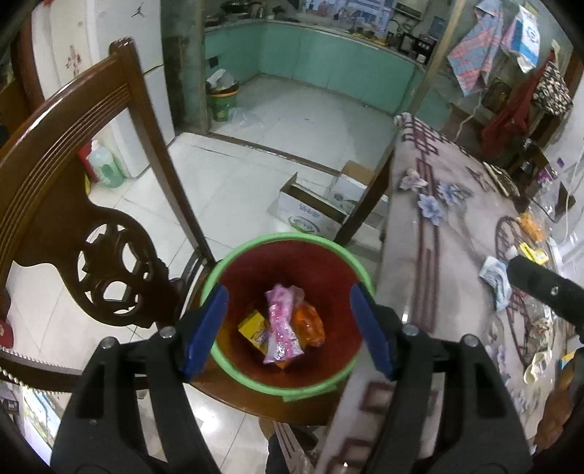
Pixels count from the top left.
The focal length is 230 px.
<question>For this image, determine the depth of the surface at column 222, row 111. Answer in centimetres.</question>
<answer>151.3</answer>
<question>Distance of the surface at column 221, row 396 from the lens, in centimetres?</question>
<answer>38.9</answer>
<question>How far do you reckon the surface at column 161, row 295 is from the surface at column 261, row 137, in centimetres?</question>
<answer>140.8</answer>
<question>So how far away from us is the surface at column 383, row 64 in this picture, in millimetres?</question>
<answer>1685</answer>
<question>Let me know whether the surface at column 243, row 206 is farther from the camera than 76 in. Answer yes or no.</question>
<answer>no</answer>
